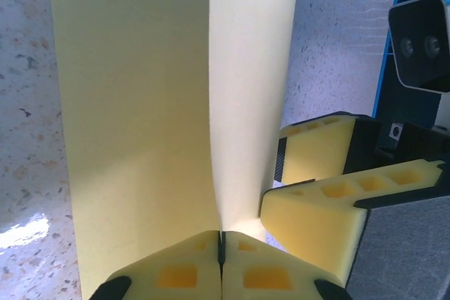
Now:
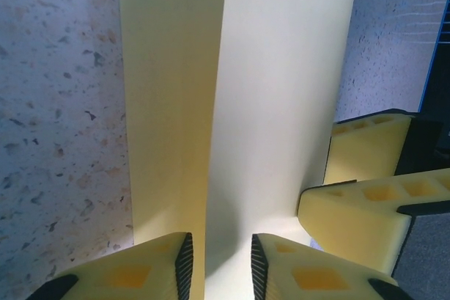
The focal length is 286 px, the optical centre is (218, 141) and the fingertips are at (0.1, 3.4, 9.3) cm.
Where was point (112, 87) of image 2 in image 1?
[47, 88]
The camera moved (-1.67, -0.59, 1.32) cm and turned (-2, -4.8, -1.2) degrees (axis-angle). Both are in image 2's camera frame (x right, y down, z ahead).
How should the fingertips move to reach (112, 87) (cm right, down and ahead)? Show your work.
Same point in image 1: (47, 88)
Lens distortion: small
Without the rotation = (47, 88) rotated by (2, 4.8, 1.2) degrees = (78, 77)
Disparity in x = 78 - 112 = -34 px
Pixels from centre = 78 - 218 = -140 px
Depth = (focal length × move right - pixels from centre × move ahead) / disparity = (286 × (-1.67) - (-140) × 1.32) / (-34) = (-477.62 - (-184.8)) / (-34) = -292.82 / (-34) = 8.6 cm
Right of the camera = (x - centre x) × depth / focal length = (112 - 218) × 8.6 / 286 = -3.2 cm
Down from the camera = (y - centre y) × depth / focal length = (87 - 141) × 8.6 / 286 = -1.6 cm
From the fingertips = (right, down, depth) - fingertips = (-3.2, -1.6, 8.6) - (0.1, 3.4, 9.3) = (-3.3, -5.0, -0.7) cm
Between the fingers? no
